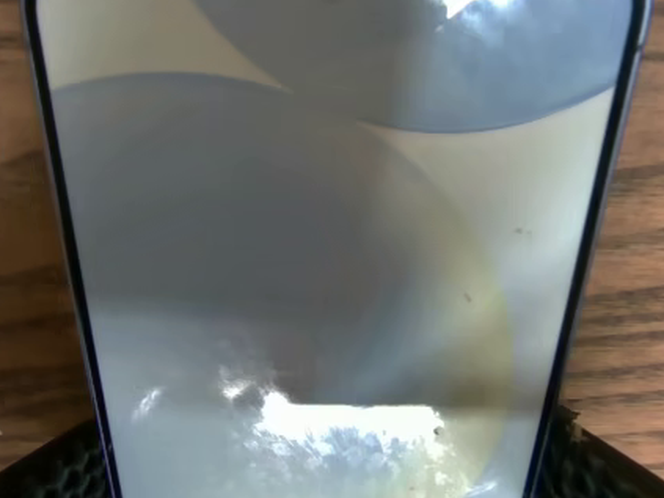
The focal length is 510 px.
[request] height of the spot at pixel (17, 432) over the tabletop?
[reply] 0 cm
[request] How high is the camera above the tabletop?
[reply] 7 cm
